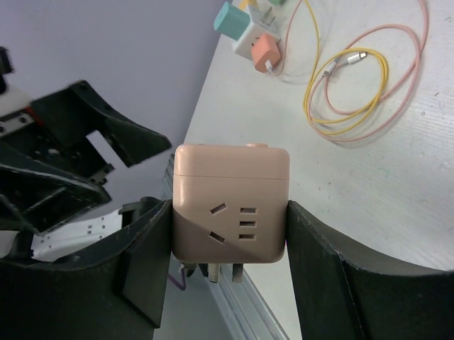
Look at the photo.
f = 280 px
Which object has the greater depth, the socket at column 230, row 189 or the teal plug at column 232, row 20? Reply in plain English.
Of the socket at column 230, row 189 and the teal plug at column 232, row 20, the one sitting further away is the teal plug.
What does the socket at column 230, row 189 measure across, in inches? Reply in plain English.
The socket at column 230, row 189 has a width of 2.1 inches.
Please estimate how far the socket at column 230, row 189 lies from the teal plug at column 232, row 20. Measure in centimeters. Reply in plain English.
Measured in 3D, the distance from the socket at column 230, row 189 to the teal plug at column 232, row 20 is 38.3 centimeters.
